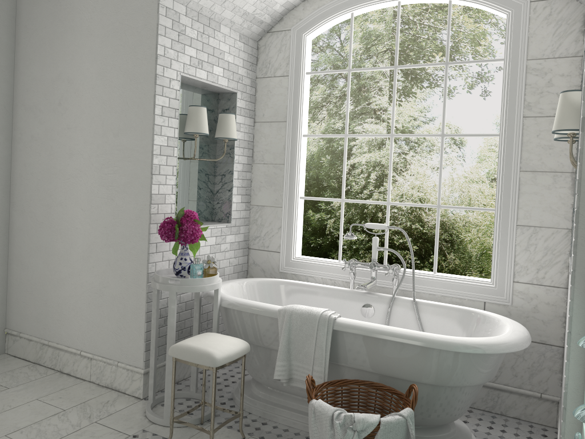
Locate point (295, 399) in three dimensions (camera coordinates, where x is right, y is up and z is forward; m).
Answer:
(0.02, -1.30, 3.26)

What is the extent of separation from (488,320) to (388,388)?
921 mm

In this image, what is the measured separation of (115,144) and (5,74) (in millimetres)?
1321

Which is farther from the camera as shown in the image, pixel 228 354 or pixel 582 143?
pixel 228 354

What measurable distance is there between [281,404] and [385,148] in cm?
652

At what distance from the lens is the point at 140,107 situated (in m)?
3.45

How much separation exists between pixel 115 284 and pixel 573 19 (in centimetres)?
355

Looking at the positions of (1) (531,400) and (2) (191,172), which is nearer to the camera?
(1) (531,400)

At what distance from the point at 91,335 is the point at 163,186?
4.08 feet

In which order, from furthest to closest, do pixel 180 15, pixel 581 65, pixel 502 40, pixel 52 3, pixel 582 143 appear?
pixel 502 40
pixel 52 3
pixel 180 15
pixel 581 65
pixel 582 143

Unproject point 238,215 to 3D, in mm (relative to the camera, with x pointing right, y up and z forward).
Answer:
(-460, -145, 4317)

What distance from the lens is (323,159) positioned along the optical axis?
976cm

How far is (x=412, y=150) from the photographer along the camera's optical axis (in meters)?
8.92

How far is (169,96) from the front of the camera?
3505 mm

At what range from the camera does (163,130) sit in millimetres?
3465

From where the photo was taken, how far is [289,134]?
4271mm

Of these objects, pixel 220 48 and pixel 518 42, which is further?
pixel 220 48

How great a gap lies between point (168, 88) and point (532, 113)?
2.47 m

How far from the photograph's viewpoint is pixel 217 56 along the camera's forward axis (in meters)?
3.94

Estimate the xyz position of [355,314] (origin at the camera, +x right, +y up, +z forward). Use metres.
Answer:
(0.46, -0.84, 3.67)

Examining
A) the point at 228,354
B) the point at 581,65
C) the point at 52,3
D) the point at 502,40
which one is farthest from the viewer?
the point at 502,40

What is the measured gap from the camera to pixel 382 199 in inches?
362

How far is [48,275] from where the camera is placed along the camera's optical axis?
392 cm
